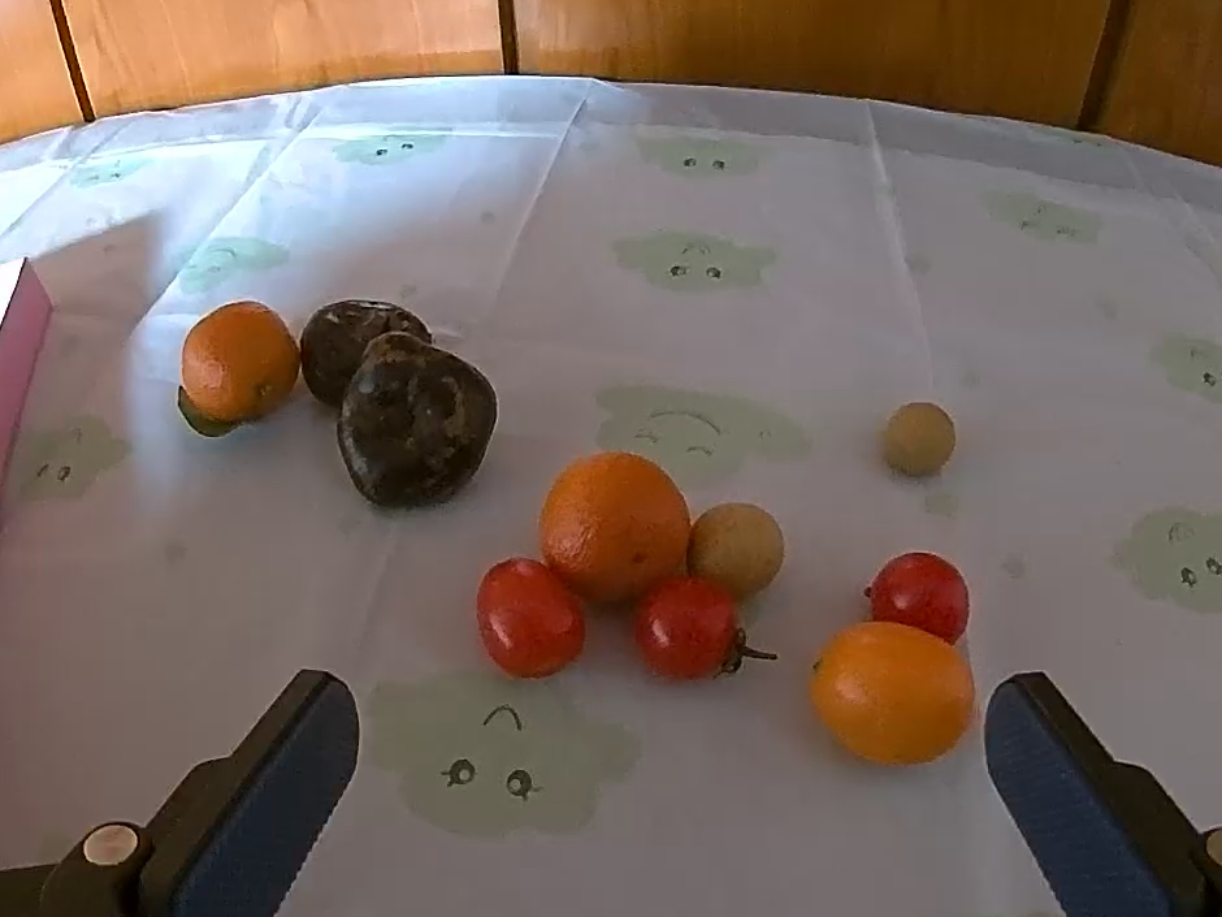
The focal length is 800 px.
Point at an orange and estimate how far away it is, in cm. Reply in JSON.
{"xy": [239, 359], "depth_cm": 23.1}
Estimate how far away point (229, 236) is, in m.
0.336
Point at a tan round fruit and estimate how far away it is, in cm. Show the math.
Pixel: (736, 548)
Edges: (694, 522), (779, 572)
Size in the image = √((779 − 694)² + (572 − 522)²) = 99 px
Actual size ≈ 2.7 cm
Distance = focal length × actual size / size in the image = 800 × 2.7 / 99 = 21.8 cm
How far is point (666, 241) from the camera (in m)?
0.337
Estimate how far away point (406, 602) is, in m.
0.211
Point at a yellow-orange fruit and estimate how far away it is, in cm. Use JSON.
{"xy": [892, 691], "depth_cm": 17.1}
